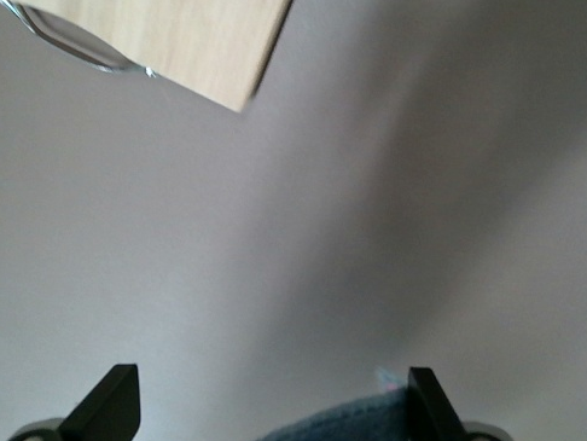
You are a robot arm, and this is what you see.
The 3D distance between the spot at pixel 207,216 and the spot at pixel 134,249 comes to 0.086 metres.
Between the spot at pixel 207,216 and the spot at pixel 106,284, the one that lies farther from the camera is the spot at pixel 106,284.
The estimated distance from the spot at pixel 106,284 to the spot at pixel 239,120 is 0.231 metres.
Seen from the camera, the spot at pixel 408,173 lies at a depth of 0.310 metres.
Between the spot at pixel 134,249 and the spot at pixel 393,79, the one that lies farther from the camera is the spot at pixel 134,249.
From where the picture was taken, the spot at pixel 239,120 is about 0.316 metres away.
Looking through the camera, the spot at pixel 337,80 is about 0.285 metres away.
